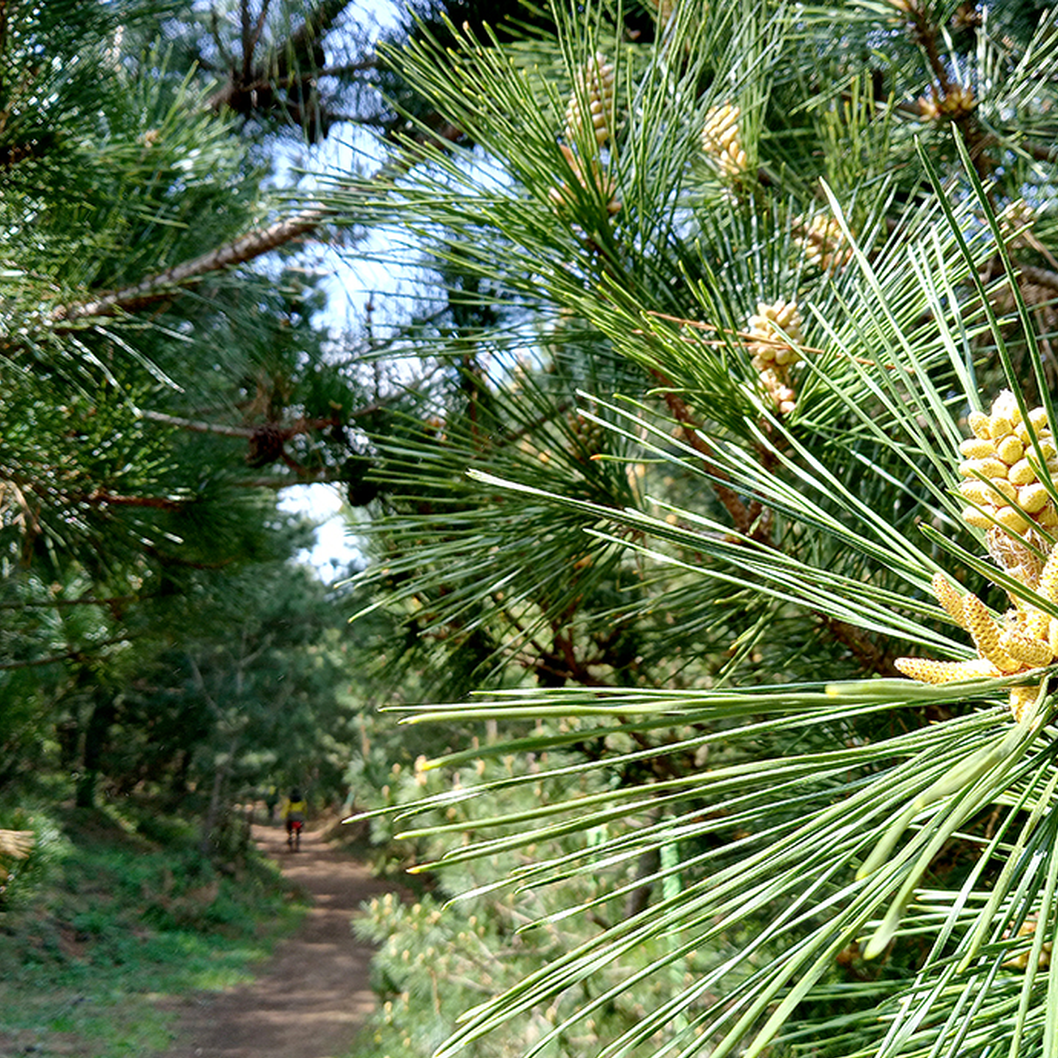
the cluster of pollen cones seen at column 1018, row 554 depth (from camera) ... 23.3 cm
